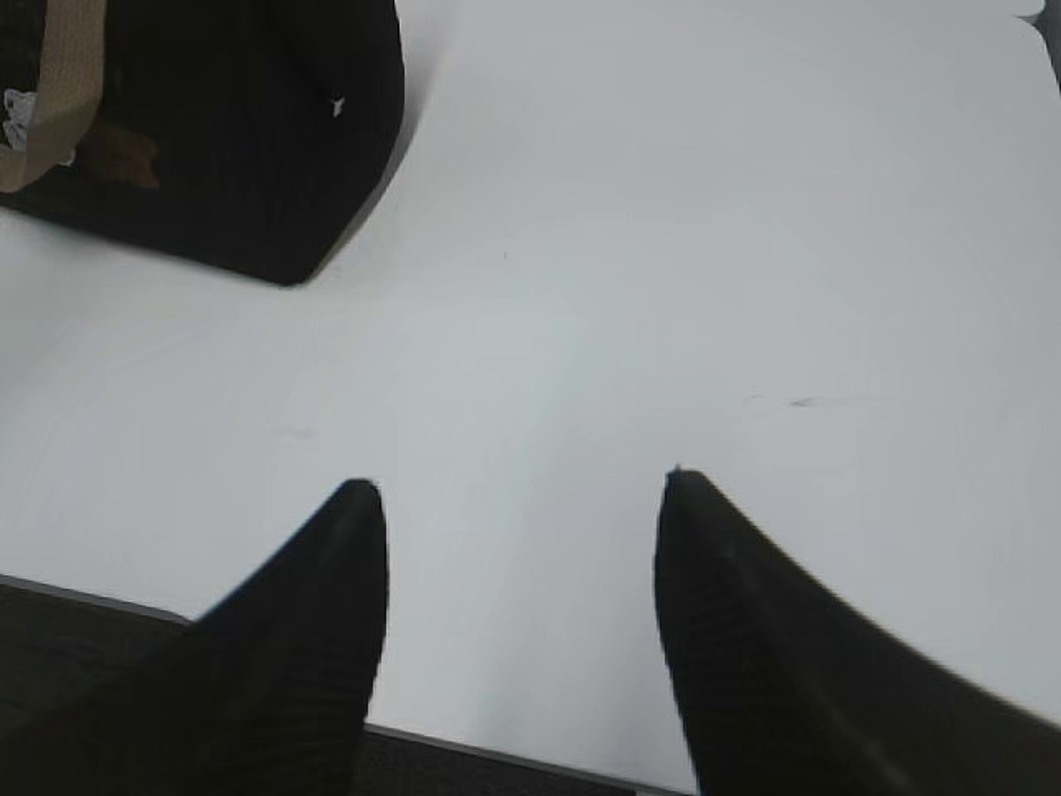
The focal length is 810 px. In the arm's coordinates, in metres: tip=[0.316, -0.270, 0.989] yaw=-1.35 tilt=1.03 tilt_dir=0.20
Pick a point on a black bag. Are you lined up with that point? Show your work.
Black bag: at (218, 125)
Spot straight below the gripper: (498, 766)
Offset right in the image: about -0.131 m
Offset up in the image: about 0.261 m
Image right, in the arm's axes = (cos(yaw), sin(yaw)) = (cos(-1.35), sin(-1.35)) = (0.219, -0.976)
Image up, in the arm's axes = (-sin(yaw), cos(yaw)) = (0.976, 0.219)
Move = offset right * image right + offset up * image up = -0.131 * (0.219, -0.976) + 0.261 * (0.976, 0.219) = (0.226, 0.185) m
Goal = tip + move = (0.316, -0.270) + (0.226, 0.185) = (0.542, -0.085) m
Length of the move = sqrt(0.226^2 + 0.185^2) = 0.292 m
Lined up (within 0.02 m)? 0.292 >= 0.02, so no
